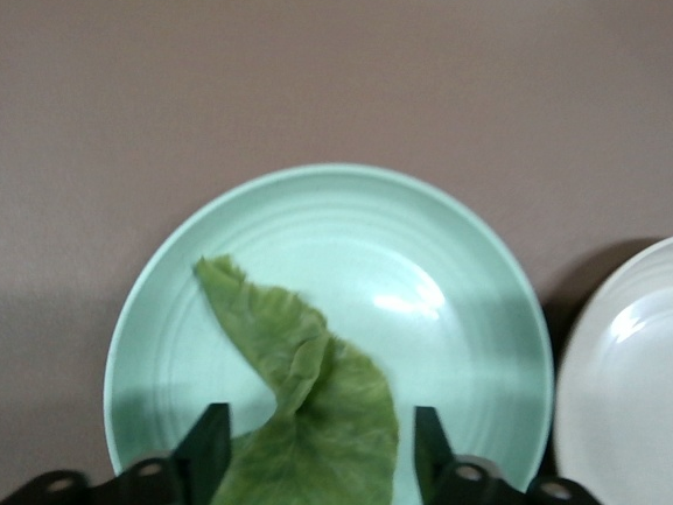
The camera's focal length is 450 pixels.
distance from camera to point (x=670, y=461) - 9.0 in
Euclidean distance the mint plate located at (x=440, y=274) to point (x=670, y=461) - 6.3 in
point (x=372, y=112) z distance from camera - 9.2 in
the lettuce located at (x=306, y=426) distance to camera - 7.7 in
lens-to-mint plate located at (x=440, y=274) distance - 8.5 in
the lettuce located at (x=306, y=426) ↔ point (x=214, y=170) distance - 5.0 in
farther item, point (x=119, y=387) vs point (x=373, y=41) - point (x=373, y=41)
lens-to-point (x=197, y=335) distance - 8.1 in
